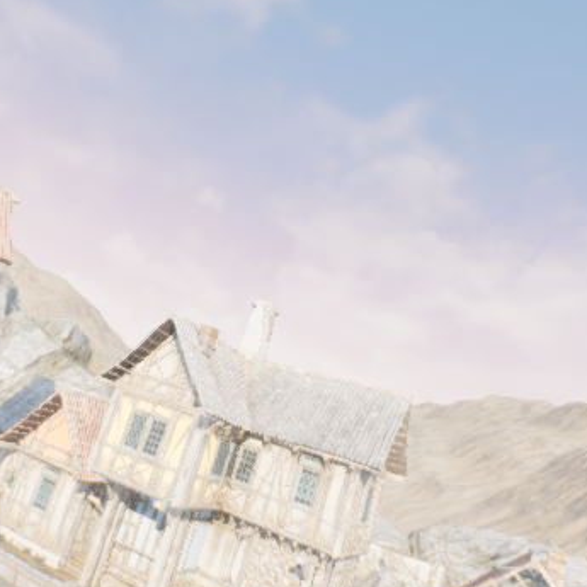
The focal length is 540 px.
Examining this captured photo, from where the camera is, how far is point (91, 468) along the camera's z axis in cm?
1895

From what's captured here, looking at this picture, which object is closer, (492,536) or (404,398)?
(404,398)

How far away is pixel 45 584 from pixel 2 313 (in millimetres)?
42306

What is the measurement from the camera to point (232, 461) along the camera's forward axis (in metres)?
20.3

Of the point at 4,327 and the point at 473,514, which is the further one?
the point at 473,514

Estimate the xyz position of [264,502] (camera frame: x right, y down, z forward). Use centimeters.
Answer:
(-115, 750, 1966)

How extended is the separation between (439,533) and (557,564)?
71.2 feet

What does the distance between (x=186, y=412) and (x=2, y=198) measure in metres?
11.2

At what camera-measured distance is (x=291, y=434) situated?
20.0 metres

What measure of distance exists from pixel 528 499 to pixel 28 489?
2989 inches

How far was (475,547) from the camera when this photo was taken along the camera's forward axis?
37.8 metres

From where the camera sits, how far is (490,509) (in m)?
81.2

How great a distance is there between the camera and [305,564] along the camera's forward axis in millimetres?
17683

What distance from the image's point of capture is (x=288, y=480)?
1966 centimetres

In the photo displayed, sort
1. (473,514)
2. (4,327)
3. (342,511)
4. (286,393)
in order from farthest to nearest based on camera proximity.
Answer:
(473,514) → (4,327) → (286,393) → (342,511)

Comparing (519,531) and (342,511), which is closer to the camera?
(342,511)

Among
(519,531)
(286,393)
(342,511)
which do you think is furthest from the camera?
(519,531)

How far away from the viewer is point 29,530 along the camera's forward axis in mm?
21235

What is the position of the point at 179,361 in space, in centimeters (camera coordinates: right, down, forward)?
(-418, 245, 1927)

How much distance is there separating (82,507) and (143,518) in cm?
301

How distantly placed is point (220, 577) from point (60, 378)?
117 feet

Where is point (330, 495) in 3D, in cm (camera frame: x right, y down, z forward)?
(117, 693, 1898)

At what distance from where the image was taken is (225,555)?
2004cm
